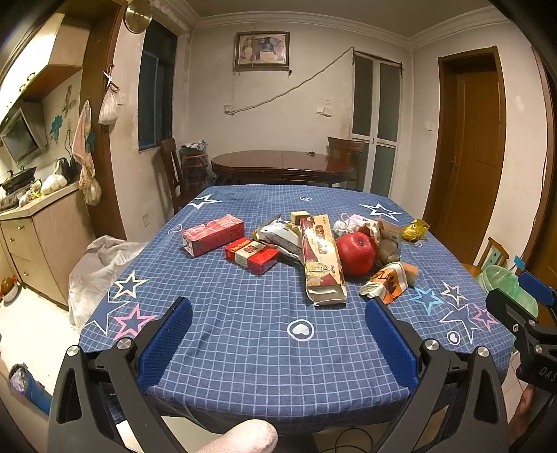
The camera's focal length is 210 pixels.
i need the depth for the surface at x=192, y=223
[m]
0.53

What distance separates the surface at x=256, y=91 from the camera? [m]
1.89

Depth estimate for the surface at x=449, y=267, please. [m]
0.38

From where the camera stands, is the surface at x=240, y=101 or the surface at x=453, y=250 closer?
surface at x=453, y=250

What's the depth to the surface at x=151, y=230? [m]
1.63

